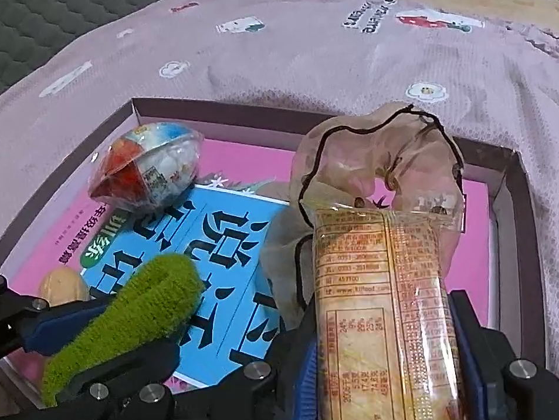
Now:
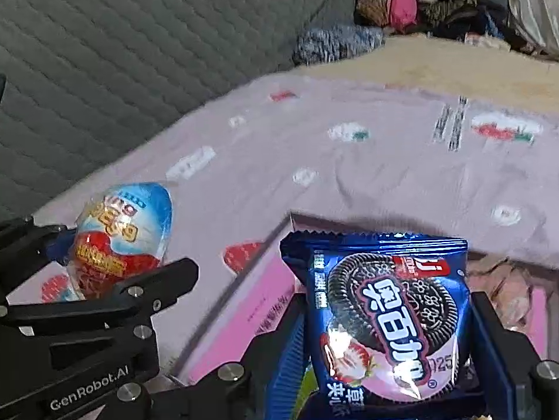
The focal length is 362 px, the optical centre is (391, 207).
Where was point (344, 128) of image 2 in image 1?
[238, 22]
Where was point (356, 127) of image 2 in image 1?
[253, 21]
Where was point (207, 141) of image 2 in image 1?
[90, 57]
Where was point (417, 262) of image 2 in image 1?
moved
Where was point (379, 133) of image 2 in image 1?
[278, 24]
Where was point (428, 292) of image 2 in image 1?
moved
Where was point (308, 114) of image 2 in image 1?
[203, 17]
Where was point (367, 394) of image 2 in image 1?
moved
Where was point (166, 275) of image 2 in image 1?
moved
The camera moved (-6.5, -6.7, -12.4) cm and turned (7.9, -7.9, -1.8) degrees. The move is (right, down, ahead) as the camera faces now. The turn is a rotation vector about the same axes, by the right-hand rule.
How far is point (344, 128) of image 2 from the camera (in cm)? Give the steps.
Same point in image 1: (238, 22)
Lens distortion: too large to triangulate
Depth ≈ 61.8 cm
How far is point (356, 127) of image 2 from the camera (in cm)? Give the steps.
Same point in image 1: (253, 21)
Lens distortion: too large to triangulate
Depth ≈ 62.4 cm
